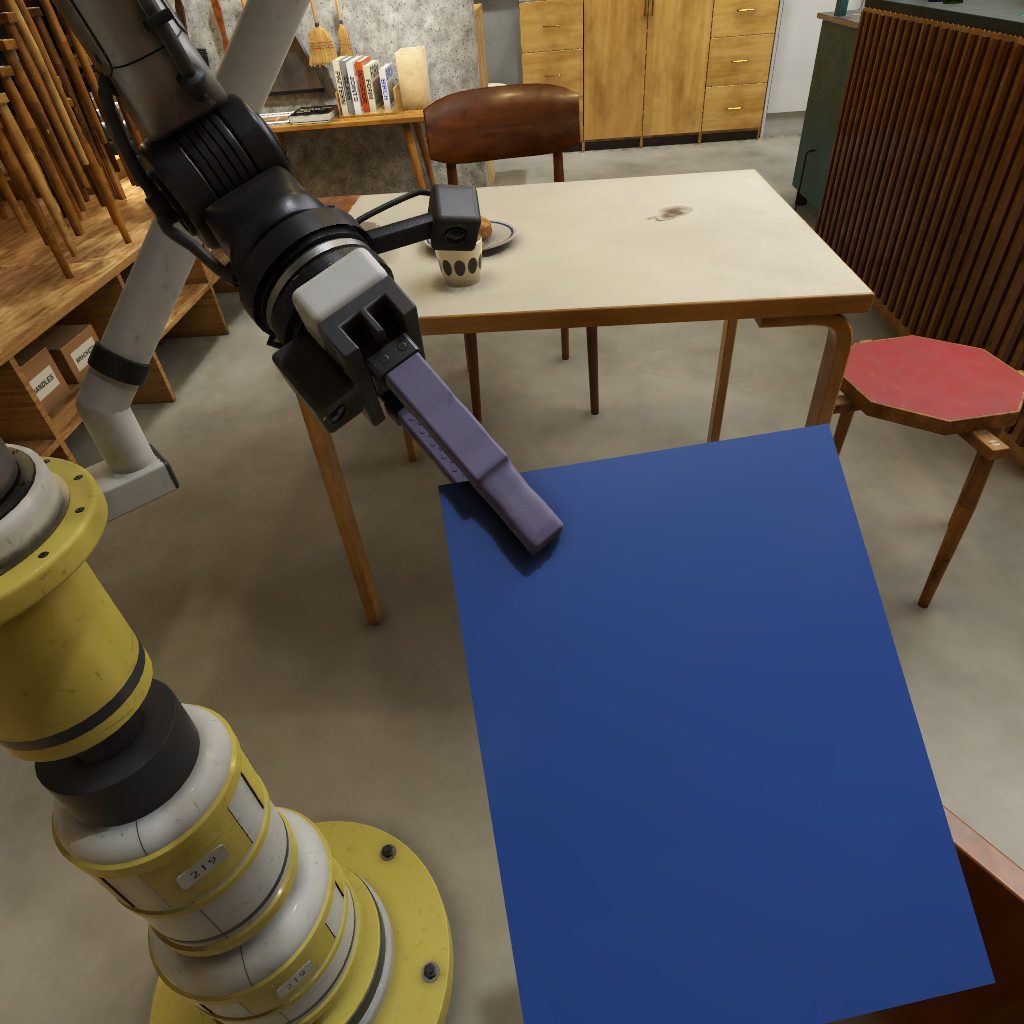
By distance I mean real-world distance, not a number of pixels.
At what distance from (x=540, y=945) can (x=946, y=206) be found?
2.475 metres

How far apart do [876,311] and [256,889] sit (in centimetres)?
269.4

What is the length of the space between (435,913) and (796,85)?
5.252 m

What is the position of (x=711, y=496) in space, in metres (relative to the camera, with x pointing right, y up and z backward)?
(0.088, 0.007, -0.296)

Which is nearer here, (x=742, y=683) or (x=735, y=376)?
(x=742, y=683)

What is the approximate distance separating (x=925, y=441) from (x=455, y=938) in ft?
5.676

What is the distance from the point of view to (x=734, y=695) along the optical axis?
277 mm

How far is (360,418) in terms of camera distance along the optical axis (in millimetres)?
2179

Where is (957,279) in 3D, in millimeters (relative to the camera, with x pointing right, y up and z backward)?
(1332, 695, -2004)

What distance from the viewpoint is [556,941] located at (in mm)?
253

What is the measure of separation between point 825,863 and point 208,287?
2864 millimetres

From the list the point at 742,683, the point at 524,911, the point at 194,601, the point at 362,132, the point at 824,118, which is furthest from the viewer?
the point at 362,132

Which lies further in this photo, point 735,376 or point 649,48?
point 649,48

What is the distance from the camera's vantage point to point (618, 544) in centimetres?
28.9

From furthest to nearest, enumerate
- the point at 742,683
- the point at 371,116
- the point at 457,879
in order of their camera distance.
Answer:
the point at 371,116 > the point at 457,879 > the point at 742,683

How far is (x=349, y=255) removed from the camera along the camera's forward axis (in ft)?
0.941

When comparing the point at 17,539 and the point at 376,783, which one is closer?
the point at 17,539

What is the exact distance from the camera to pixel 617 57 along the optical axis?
170.21 inches

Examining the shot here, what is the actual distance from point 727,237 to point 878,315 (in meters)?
1.652

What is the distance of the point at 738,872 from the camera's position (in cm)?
26.1

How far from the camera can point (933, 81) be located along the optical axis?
2.088 metres

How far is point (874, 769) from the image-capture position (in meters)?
0.273

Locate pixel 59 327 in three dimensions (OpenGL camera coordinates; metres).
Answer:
(-1.400, 0.571, -2.073)
